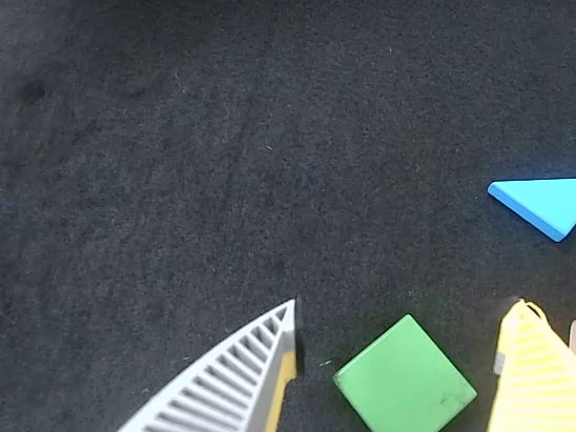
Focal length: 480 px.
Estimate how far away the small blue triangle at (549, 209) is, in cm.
19.5
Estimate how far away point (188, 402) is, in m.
0.09
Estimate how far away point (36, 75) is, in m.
0.22
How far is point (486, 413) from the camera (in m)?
0.17
